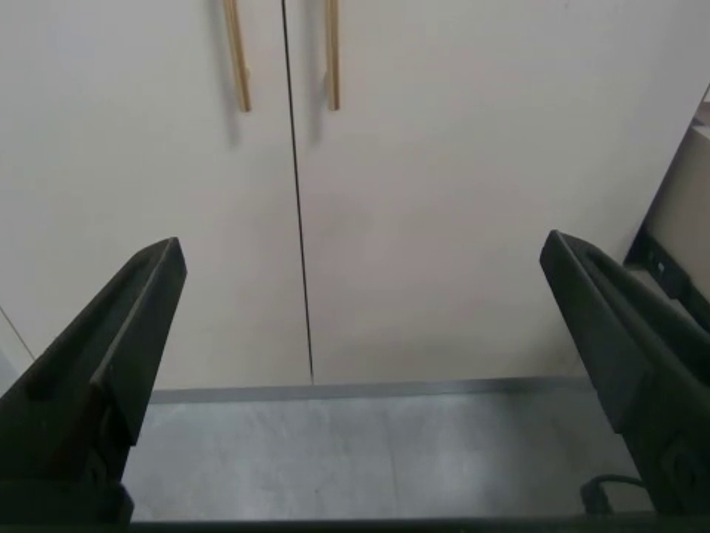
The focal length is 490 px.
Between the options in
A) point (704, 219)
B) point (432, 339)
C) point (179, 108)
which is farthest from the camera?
point (432, 339)

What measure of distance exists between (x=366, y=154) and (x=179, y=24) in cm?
20.4

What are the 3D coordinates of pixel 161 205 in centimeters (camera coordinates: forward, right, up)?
(50.2, -20.5, 6.5)

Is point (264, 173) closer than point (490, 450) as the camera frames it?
Yes

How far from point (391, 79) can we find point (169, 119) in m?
0.209

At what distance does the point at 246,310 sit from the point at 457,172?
0.307 metres

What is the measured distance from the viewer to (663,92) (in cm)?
48.2

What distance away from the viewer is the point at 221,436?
0.756 metres

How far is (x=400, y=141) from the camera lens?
48.5cm

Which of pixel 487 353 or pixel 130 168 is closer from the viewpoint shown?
pixel 130 168

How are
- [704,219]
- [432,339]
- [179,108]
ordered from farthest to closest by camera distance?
[432,339] > [704,219] > [179,108]

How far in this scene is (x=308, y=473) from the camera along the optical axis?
0.717m

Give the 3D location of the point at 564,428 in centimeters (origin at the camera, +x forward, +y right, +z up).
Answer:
(78.7, 33.5, -26.0)

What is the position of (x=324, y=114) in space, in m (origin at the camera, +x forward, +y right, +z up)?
(0.459, -0.030, 0.144)

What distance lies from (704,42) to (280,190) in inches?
16.46

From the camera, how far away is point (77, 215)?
19.61 inches

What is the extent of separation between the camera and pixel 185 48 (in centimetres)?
40.5

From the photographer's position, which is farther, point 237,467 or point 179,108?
point 237,467

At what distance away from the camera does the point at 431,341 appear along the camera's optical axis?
686mm

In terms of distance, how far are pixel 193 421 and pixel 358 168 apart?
52.2cm

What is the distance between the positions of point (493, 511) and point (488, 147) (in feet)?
1.667

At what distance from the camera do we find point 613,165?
1.738ft

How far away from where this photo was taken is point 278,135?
1.531 feet
